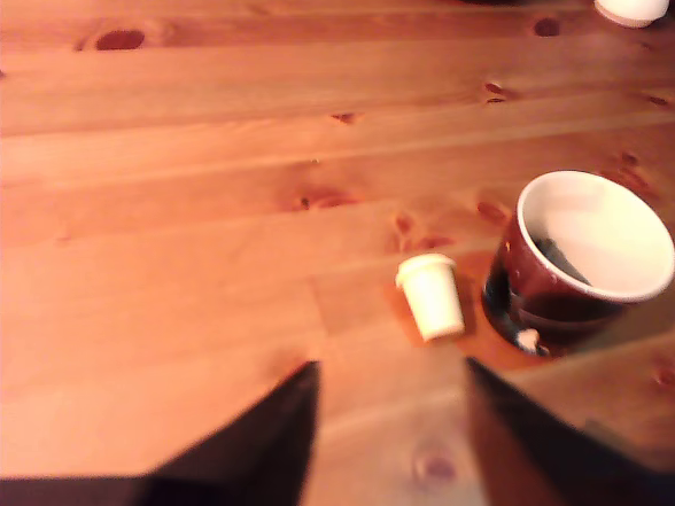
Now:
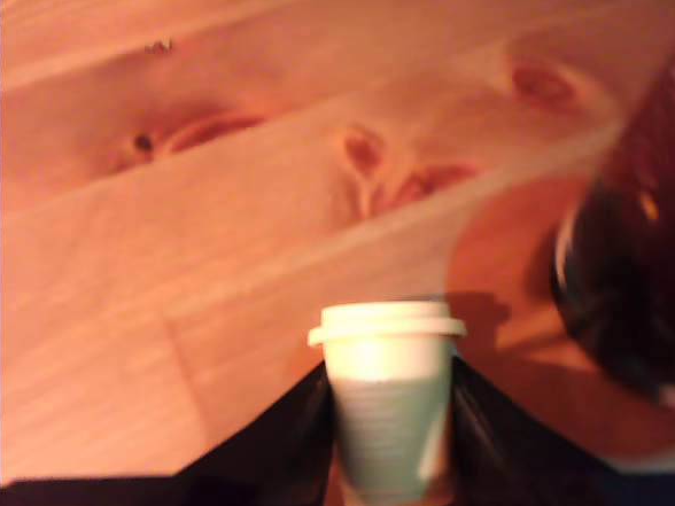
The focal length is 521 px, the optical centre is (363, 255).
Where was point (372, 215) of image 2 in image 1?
[404, 251]
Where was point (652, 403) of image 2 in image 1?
[516, 348]
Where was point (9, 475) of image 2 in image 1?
[239, 322]
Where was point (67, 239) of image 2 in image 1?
[268, 235]
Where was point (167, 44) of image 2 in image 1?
[318, 161]
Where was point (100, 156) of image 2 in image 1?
[285, 204]
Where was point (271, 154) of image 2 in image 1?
[362, 217]
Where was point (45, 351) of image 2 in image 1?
[257, 278]
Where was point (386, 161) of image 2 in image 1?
[413, 229]
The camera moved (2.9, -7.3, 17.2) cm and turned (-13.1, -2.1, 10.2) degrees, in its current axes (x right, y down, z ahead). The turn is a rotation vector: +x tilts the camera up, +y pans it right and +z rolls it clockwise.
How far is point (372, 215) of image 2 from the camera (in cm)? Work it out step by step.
Match in image 1: (404, 251)
Lens distortion: small
With the camera's turn undone = (404, 251) rotated by (13.1, 2.1, -10.2) degrees = (413, 121)
Shift in y = 121 - 215 = -94 px
Pixels from centre = 121 - 255 = -134 px
Depth = (focal length × move down - pixels from centre × move ahead) / shift = (521 × (-7.3) - (-134) × 17.2) / (-94) = (-3803.3 - (-2304.8)) / (-94) = -1498.5 / (-94) = 15.9 cm
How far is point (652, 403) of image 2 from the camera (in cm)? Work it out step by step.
Match in image 1: (516, 348)
Lens distortion: small
With the camera's turn undone = (516, 348) rotated by (13.1, 2.1, -10.2) degrees = (539, 199)
Shift in y = 199 - 403 = -204 px
Pixels from centre = 199 - 255 = -56 px
Depth = (focal length × move down - pixels from centre × move ahead) / shift = (521 × (-7.3) - (-56) × 17.2) / (-204) = (-3803.3 - (-963.2)) / (-204) = -2840.1 / (-204) = 13.9 cm
